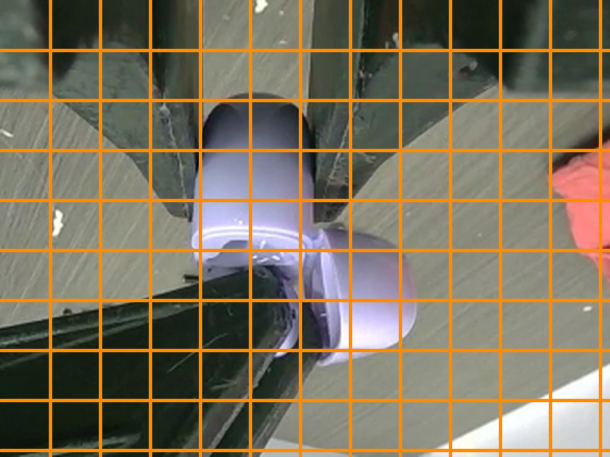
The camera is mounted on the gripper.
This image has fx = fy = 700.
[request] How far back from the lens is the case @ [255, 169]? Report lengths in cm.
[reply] Estimated at 11.1 cm.
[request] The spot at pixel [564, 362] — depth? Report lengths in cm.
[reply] The depth is 71.6 cm.
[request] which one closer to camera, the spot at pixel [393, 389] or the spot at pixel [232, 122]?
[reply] It's the spot at pixel [232, 122].
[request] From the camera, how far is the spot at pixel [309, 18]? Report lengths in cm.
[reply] Around 38.7 cm.
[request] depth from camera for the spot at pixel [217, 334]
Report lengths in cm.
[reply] It's about 12.1 cm away.
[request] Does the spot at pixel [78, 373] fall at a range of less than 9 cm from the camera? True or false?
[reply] false
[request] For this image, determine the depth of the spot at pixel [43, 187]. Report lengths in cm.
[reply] The spot at pixel [43, 187] sits about 47.8 cm away.
